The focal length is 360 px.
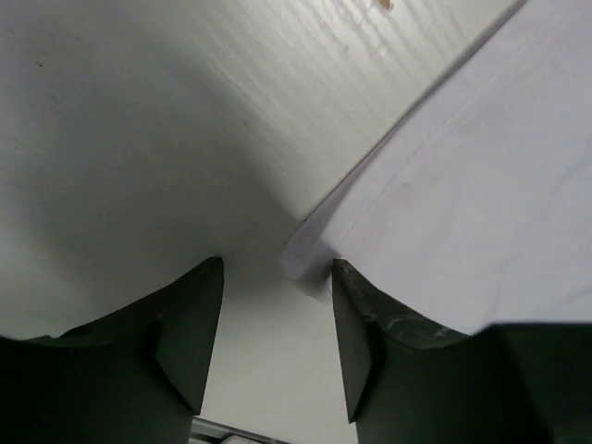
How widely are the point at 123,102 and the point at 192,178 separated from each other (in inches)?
1.26

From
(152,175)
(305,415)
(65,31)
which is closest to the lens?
(65,31)

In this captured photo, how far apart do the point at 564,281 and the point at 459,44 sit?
0.540ft

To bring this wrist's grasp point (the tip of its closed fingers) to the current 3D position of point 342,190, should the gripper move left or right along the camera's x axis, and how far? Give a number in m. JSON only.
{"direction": "right", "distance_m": 0.026}

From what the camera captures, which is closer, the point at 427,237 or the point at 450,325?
the point at 427,237

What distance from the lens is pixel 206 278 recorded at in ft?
0.40

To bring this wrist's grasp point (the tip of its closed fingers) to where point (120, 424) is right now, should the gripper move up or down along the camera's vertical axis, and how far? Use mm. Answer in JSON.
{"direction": "down", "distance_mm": 20}

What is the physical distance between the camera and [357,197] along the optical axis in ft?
0.48

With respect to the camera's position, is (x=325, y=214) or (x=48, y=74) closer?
(x=48, y=74)

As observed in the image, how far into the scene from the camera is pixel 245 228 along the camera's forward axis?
0.14m

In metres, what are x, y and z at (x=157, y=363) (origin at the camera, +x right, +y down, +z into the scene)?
(-0.028, 0.029, 0.077)

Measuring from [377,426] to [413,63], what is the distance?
10.7cm

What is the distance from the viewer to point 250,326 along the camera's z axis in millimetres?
178

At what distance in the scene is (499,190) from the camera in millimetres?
157

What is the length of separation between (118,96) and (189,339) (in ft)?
0.24

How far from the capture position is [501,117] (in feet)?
0.45

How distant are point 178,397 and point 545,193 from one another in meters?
0.17

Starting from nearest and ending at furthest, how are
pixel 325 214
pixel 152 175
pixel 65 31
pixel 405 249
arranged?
pixel 65 31 → pixel 152 175 → pixel 325 214 → pixel 405 249

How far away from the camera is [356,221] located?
152 millimetres

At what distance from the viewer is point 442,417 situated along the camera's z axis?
0.155ft

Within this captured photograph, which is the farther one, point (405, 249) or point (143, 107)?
point (405, 249)

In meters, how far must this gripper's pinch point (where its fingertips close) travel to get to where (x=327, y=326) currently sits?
0.06

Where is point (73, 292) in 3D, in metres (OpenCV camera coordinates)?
(-0.087, 0.027, 0.146)

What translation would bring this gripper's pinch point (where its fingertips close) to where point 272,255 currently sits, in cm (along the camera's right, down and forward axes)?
(-0.2, -0.4, 0.5)

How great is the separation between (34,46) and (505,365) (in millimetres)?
125

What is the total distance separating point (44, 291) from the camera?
0.14m

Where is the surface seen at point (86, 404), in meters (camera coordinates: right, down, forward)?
(-0.032, 0.028, 0.057)
